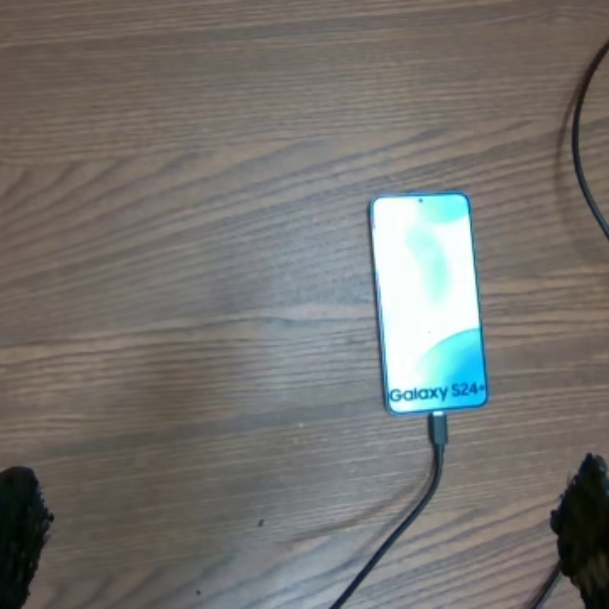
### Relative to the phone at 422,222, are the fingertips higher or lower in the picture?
lower

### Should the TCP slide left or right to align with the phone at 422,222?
right

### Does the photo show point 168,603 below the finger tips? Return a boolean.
true

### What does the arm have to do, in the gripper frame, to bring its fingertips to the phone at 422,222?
right: 80 millimetres, down: 50 millimetres, forward: 317 millimetres

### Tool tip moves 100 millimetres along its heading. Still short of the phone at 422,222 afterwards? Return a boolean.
true

